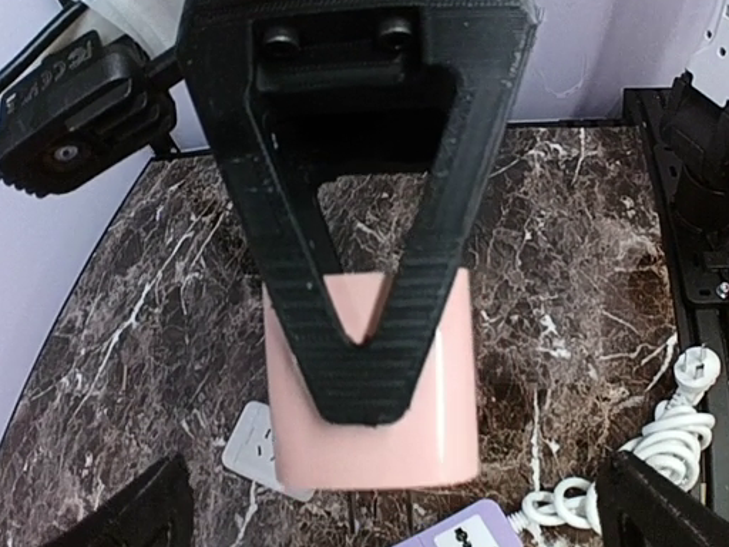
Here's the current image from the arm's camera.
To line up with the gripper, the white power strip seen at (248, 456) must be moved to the right in this image.
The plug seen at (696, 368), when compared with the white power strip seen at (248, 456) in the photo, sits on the right.
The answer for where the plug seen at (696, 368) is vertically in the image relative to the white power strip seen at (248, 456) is up.
